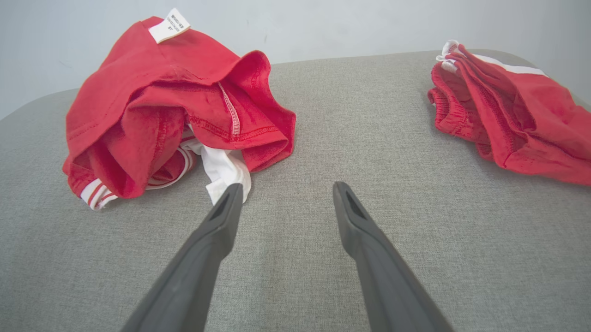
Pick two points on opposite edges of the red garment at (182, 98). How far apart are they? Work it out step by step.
Real span: about 15.8 cm
Edges: (66, 123), (267, 80)
Span in pixels = sqrt((267 - 66)^2 + (123 - 80)^2) = 206 px
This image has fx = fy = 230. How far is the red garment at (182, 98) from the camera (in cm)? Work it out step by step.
Depth = focal length * real span / span in pixels = 230 * 15.8 / 206 = 17.6 cm
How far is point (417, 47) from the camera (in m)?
0.51
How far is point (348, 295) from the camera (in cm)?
15.6
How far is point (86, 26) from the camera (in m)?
0.52
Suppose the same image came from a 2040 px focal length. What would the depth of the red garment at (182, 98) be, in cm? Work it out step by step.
Depth = focal length * real span / span in pixels = 2040 * 15.8 / 206 = 156.5 cm
